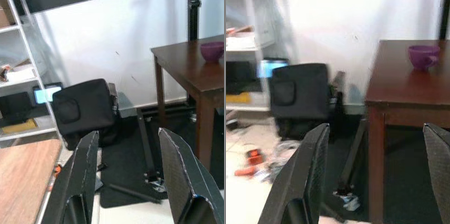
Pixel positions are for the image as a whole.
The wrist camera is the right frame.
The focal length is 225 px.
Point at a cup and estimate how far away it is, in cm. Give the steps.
Location: (422, 56)
Endpoints: (409, 58), (438, 58)
Size in the image = 438 - 409 = 29 px
Physical size ≈ 7.9 cm
Depth = focal length · physical size / size in the image = 225 · 7.9 / 29 = 61.3 cm
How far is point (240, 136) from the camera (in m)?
1.446
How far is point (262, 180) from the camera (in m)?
1.103
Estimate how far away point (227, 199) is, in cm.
101.6
